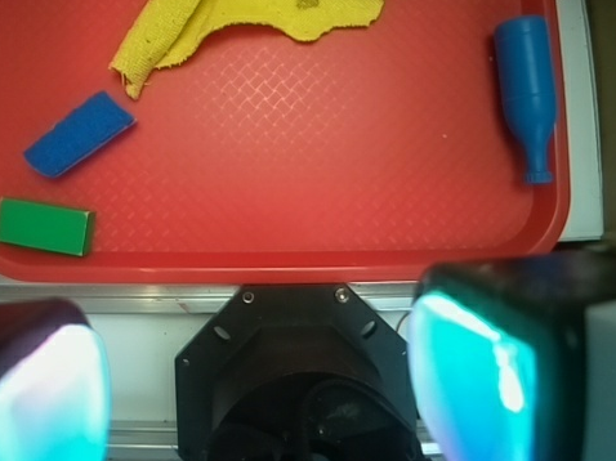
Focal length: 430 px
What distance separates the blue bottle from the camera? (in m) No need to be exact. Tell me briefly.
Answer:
Seen from the camera, the blue bottle lies at a depth of 0.29 m.
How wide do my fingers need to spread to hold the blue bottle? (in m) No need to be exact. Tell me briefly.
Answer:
Measured across, the blue bottle comes to 0.04 m.
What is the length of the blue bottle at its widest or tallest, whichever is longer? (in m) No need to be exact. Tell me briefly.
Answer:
Measured along its longest side, the blue bottle is about 0.12 m.
